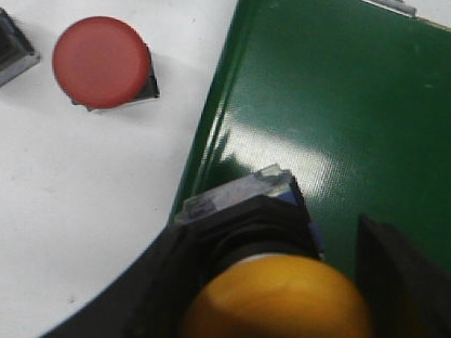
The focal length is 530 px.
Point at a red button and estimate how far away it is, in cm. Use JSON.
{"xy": [103, 62], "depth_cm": 22.1}
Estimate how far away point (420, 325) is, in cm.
8.5
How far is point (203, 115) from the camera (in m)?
0.239
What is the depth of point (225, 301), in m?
0.099
